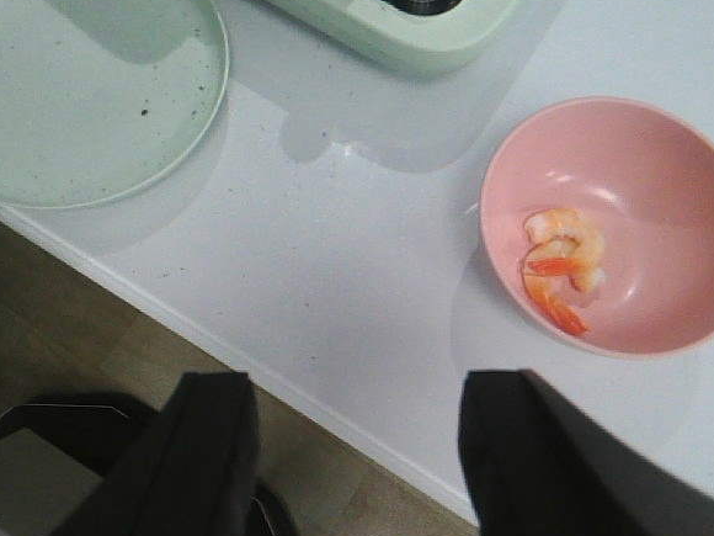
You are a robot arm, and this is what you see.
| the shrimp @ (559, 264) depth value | 0.330 m |
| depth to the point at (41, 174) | 0.345 m |
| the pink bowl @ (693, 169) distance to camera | 0.320 m |
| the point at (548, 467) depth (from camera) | 0.086 m |
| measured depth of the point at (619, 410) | 0.331 m |
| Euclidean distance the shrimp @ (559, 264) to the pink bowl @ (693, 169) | 0.083 m |
